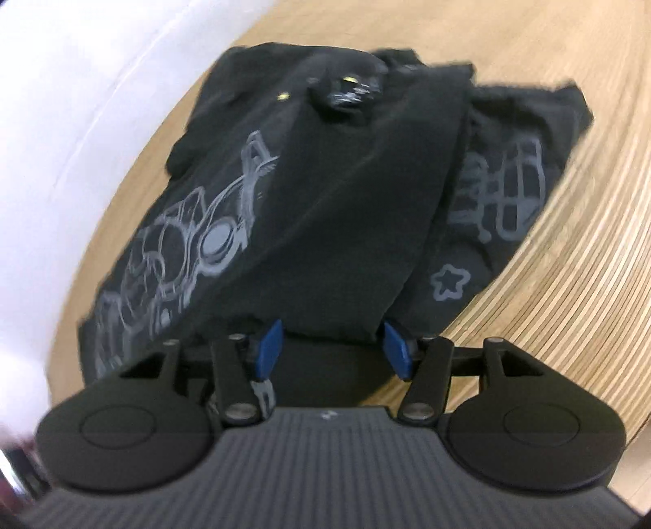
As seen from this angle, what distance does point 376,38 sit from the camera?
0.255m

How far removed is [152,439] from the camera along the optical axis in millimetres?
46

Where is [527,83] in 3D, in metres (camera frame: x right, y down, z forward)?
(0.153, -0.155, 0.163)

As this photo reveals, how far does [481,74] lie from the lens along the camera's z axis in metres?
0.183

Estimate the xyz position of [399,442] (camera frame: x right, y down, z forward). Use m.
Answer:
(0.013, 0.030, 0.050)

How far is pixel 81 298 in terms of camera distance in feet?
1.618

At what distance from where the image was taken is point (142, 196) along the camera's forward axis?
0.435 m

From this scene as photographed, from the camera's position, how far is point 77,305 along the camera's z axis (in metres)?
0.502

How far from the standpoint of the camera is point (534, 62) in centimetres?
16.1

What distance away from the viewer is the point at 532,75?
16.1 centimetres

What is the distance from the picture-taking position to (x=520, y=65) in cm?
16.8
